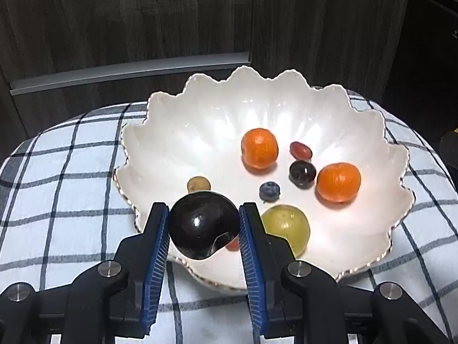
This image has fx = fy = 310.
Suppose scene points in front of the lens get negative z values. Which object's z is the minimum of the two, the green grape at (x=286, y=227) or the dark plum at (x=202, y=224)? the green grape
To make the dark plum at (x=202, y=224) bump the green grape at (x=286, y=227) by a sideways shove, should the shove go leftward or rightward, as the camera sees it? rightward
From the camera's angle, does the dark plum at (x=202, y=224) head right if it's pushed at the green grape at (x=286, y=227)? yes
If I pad the canvas so the checked cloth at (x=57, y=174) ends up centred, which side needs the extra padding, right or left? left
Suppose two copies of the checked cloth at (x=57, y=174) slid sideways at the same speed in opposite directions. Which way, left or right, is the one that exits the photo last going? right
